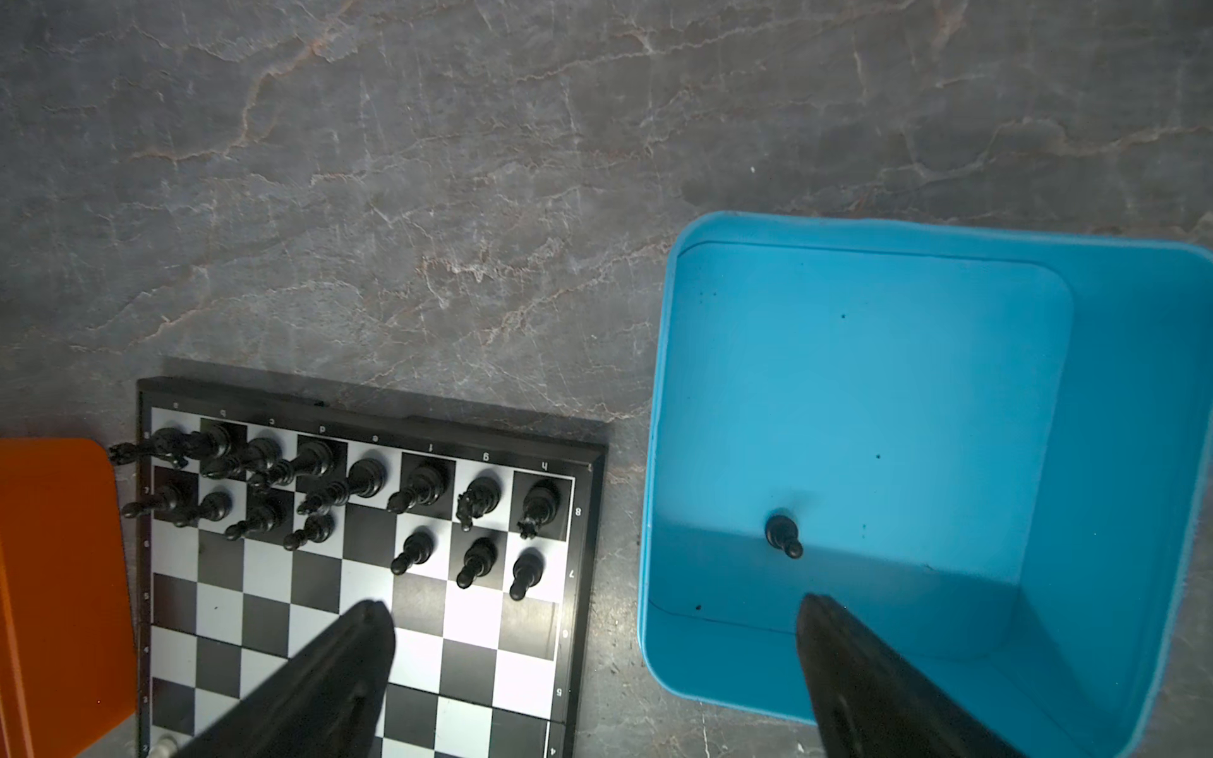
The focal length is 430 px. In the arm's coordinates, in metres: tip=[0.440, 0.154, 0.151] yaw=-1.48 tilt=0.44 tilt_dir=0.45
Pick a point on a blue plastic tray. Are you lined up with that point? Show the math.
Blue plastic tray: pixel (941, 390)
Going straight down, the gripper lands at: (631, 462)
Offset right in the picture: about 0.149 m
Offset up in the picture: about 0.038 m
Picture right, in the arm's axes = (cos(yaw), sin(yaw)) = (cos(-1.48), sin(-1.48)) = (0.091, -0.996)
Picture up, in the arm's axes = (-sin(yaw), cos(yaw)) = (0.996, 0.091)
Move = offset right * picture right + offset up * picture up = 0.149 * (0.091, -0.996) + 0.038 * (0.996, 0.091) = (0.051, -0.145) m
Goal = tip + move = (0.440, 0.154) + (0.051, -0.145) = (0.491, 0.009) m
Length of the move = sqrt(0.051^2 + (-0.145)^2) = 0.154 m
Lined up (within 0.02 m)? 0.154 >= 0.02, so no
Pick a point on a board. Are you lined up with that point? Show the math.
Board: pixel (237, 601)
Going straight down, the gripper lands at: (631, 462)
Offset right in the picture: about -0.231 m
Offset up in the picture: about -0.081 m
Picture right, in the arm's axes = (cos(yaw), sin(yaw)) = (cos(-1.48), sin(-1.48)) = (0.091, -0.996)
Picture up, in the arm's axes = (-sin(yaw), cos(yaw)) = (0.996, 0.091)
Move = offset right * picture right + offset up * picture up = -0.231 * (0.091, -0.996) + (-0.081) * (0.996, 0.091) = (-0.102, 0.223) m
Goal = tip + move = (0.440, 0.154) + (-0.102, 0.223) = (0.338, 0.377) m
Length of the move = sqrt((-0.102)^2 + 0.223^2) = 0.245 m
Lined up (within 0.02 m)? 0.245 >= 0.02, so no
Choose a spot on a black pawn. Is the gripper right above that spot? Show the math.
Black pawn: pixel (419, 546)
Going straight down, the gripper lands at: (631, 462)
Offset right in the picture: about -0.110 m
Offset up in the picture: about -0.040 m
Picture right, in the arm's axes = (cos(yaw), sin(yaw)) = (cos(-1.48), sin(-1.48)) = (0.091, -0.996)
Picture up, in the arm's axes = (-sin(yaw), cos(yaw)) = (0.996, 0.091)
Move = offset right * picture right + offset up * picture up = -0.110 * (0.091, -0.996) + (-0.040) * (0.996, 0.091) = (-0.050, 0.106) m
Goal = tip + move = (0.440, 0.154) + (-0.050, 0.106) = (0.390, 0.260) m
Length of the move = sqrt((-0.050)^2 + 0.106^2) = 0.117 m
Lined up (within 0.02 m)? 0.117 >= 0.02, so no
